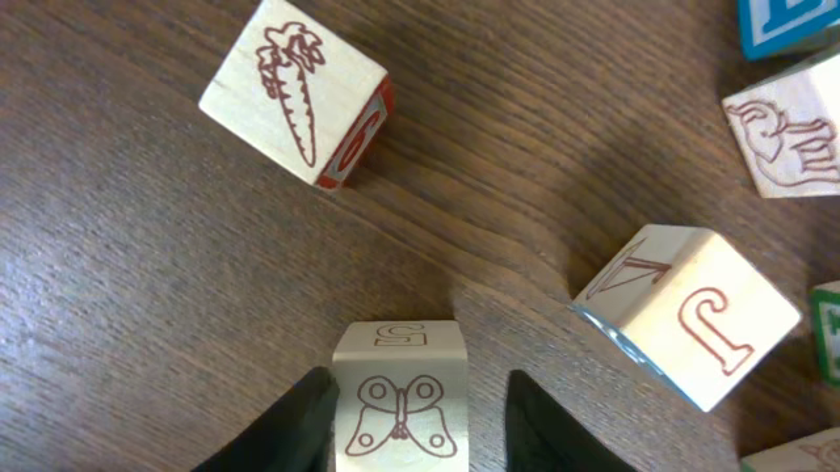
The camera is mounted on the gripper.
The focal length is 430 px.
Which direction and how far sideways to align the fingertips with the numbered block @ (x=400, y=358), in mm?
left by 3 mm
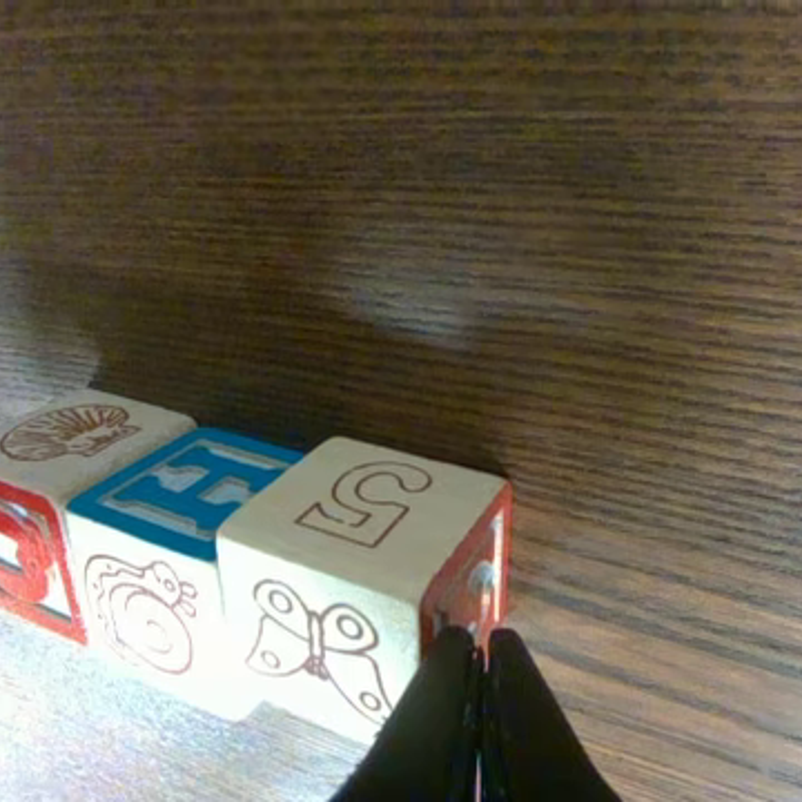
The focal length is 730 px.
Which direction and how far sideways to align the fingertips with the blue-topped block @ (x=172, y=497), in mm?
left by 46 mm
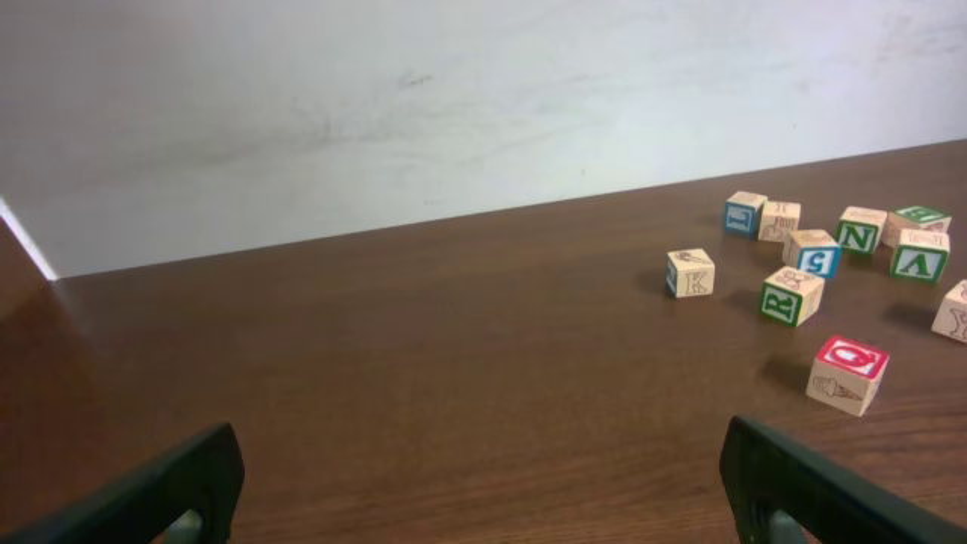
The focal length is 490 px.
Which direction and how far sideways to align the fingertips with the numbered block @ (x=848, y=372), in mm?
right by 212 mm
